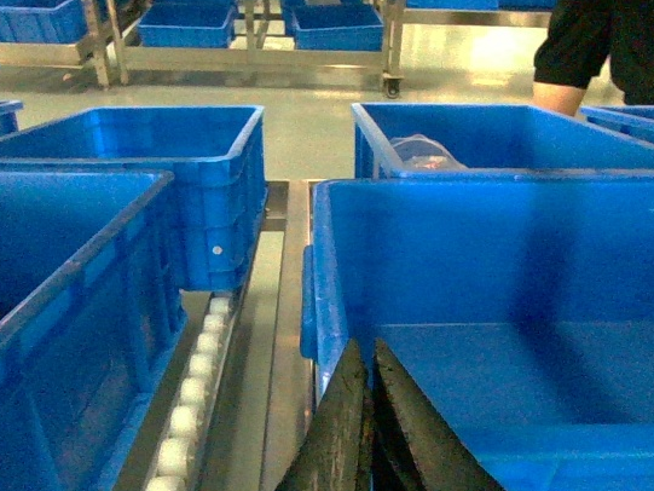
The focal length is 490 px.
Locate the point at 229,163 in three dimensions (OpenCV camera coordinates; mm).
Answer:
(-104, -87, 520)

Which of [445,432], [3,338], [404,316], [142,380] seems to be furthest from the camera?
[404,316]

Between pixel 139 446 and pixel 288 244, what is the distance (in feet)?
1.197

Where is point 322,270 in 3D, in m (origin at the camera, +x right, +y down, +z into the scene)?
(-0.003, 0.015, 0.293)

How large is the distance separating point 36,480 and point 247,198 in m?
0.442

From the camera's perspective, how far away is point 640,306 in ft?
1.704

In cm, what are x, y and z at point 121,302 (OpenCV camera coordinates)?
(-15.5, 4.3, 36.6)

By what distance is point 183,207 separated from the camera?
53.5 cm

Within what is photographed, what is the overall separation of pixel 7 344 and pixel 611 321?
0.547 m

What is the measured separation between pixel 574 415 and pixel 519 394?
47 mm

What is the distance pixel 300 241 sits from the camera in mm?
718

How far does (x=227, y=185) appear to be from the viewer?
0.531m

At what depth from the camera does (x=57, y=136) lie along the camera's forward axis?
0.780m

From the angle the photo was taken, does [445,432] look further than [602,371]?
No

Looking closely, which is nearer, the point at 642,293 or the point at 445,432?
the point at 445,432

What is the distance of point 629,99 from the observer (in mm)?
1166

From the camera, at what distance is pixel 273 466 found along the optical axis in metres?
0.359

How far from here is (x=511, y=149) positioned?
0.933 m

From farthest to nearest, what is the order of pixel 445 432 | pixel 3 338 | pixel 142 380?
pixel 142 380 > pixel 3 338 > pixel 445 432

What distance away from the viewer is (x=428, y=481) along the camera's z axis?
0.067m

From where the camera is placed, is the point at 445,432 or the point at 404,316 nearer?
the point at 445,432

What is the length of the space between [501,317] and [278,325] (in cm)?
23.9

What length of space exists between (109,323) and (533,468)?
0.290 m
